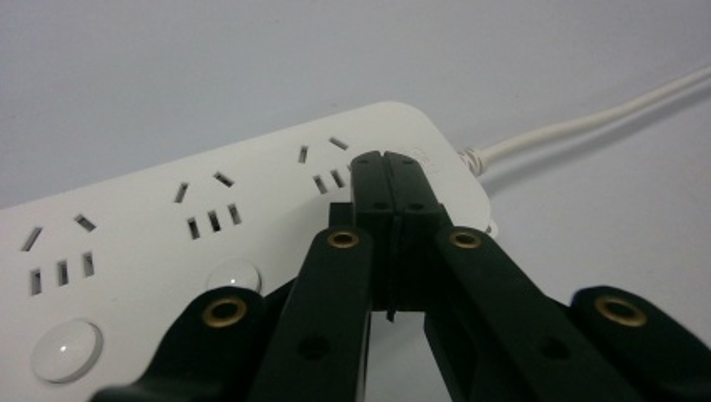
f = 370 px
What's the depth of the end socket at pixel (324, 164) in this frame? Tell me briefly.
It's 13.1 centimetres away.
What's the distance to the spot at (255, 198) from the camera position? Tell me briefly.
12.1 centimetres from the camera.
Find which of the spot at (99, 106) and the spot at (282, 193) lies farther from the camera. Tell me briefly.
The spot at (99, 106), by depth.
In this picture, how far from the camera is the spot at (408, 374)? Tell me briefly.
The spot at (408, 374) sits about 12.5 centimetres away.
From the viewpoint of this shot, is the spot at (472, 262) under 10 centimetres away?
yes
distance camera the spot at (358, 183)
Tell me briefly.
It's about 9.5 centimetres away.
